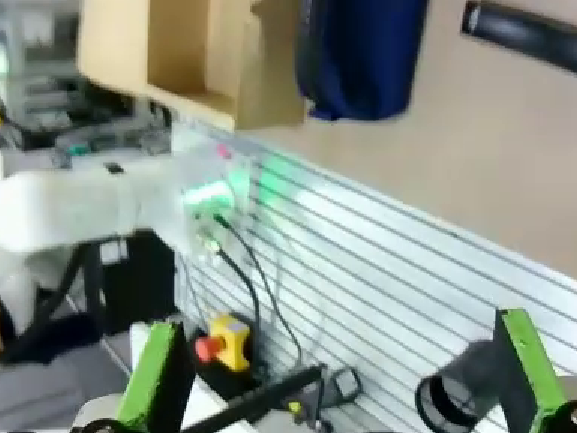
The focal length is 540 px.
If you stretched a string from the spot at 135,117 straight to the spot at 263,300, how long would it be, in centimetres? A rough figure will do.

203 cm

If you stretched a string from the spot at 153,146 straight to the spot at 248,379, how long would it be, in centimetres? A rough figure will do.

207 cm

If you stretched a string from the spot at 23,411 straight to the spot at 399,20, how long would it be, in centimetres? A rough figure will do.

411 cm

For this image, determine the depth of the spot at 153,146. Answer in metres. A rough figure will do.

2.82 m

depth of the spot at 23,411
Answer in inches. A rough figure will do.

140 in

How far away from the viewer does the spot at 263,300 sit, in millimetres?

922 mm

